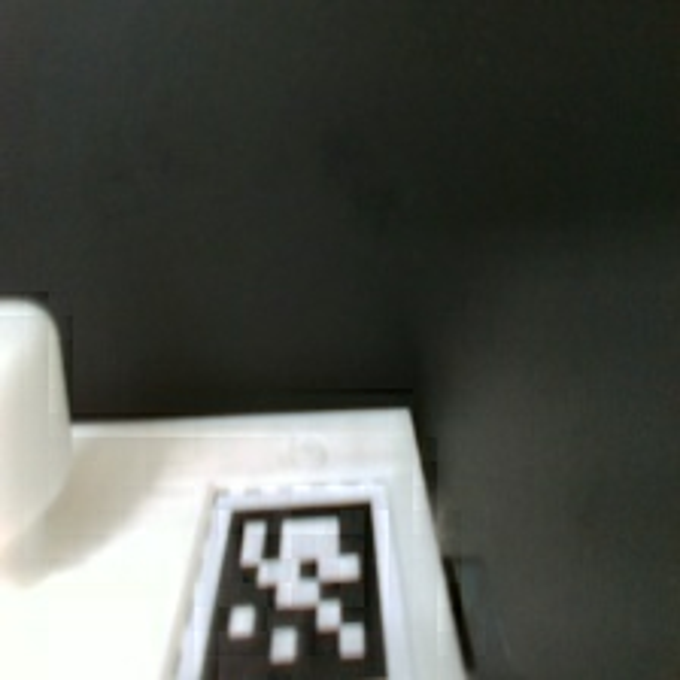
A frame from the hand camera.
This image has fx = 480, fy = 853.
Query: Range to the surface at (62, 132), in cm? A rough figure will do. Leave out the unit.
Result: 8
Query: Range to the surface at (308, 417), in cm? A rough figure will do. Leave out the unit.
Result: 9
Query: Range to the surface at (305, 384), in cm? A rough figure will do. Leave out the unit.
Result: 9
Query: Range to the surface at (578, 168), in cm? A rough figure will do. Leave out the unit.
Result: 8
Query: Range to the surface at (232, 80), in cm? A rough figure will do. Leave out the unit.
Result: 8
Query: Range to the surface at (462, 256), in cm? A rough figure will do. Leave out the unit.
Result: 9
